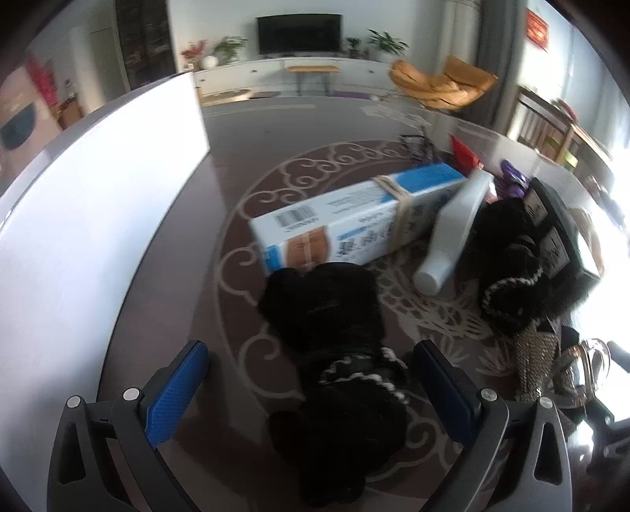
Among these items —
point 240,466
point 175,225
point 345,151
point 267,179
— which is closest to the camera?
point 240,466

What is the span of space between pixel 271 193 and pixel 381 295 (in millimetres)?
116

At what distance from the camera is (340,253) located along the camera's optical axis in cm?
12.6

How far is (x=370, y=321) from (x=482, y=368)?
0.083 meters

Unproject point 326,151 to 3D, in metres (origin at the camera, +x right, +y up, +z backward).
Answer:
(0.018, 0.125, -0.229)

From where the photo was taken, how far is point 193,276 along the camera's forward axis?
0.469 feet

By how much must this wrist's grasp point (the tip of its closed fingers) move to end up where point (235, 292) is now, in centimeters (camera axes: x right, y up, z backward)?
(-4.2, 2.3, -0.5)

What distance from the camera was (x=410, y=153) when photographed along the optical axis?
9.23 inches

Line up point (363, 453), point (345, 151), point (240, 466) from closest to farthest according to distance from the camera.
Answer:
point (363, 453) → point (240, 466) → point (345, 151)

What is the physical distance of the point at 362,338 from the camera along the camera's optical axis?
0.299ft

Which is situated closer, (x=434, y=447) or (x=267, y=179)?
(x=434, y=447)

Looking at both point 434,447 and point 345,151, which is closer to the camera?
point 434,447

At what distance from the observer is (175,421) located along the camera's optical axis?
2.72 inches

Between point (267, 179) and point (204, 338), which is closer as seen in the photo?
point (204, 338)

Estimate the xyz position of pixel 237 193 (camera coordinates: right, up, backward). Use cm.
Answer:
(-6.0, 6.5, -18.9)

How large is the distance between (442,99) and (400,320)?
171.2cm

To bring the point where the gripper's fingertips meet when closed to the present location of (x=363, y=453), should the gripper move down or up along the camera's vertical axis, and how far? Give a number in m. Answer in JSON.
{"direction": "down", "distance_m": 0.024}

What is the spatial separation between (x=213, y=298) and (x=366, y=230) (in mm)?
94

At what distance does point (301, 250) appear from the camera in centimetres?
11.1

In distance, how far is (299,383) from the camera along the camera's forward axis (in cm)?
10.7

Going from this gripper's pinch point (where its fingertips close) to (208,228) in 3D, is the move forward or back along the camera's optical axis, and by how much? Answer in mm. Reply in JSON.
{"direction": "forward", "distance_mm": 36}

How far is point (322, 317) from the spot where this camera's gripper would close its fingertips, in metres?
0.040

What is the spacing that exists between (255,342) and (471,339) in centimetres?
12.2

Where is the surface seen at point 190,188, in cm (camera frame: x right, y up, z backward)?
(-11.0, 7.9, -19.9)

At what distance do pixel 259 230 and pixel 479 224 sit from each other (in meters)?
0.135

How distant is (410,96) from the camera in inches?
50.01

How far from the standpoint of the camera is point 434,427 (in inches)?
3.55
